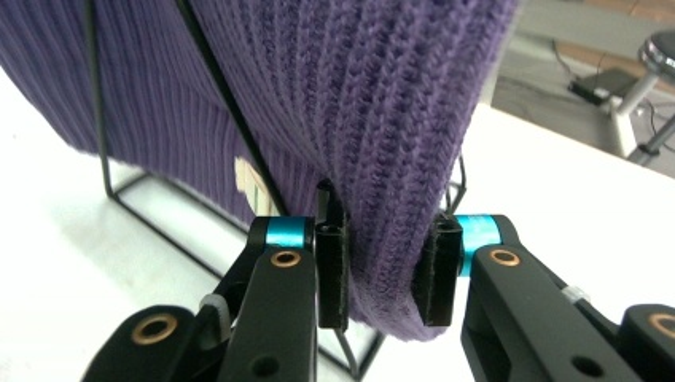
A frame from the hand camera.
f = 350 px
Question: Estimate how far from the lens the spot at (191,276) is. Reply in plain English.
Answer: It's about 19.1 cm away.

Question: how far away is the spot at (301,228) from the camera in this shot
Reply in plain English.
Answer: The camera is 8.6 cm from the spot at (301,228).

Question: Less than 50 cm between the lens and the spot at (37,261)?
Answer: yes

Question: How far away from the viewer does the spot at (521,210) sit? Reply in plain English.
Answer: That's 25.2 cm.

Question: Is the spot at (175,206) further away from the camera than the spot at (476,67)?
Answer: yes

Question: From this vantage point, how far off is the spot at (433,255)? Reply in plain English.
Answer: Roughly 8.0 cm from the viewpoint.

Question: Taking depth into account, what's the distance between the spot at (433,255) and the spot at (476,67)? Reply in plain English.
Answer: 4.2 cm

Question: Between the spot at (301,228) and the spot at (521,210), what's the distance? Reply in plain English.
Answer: Looks like 21.9 cm.

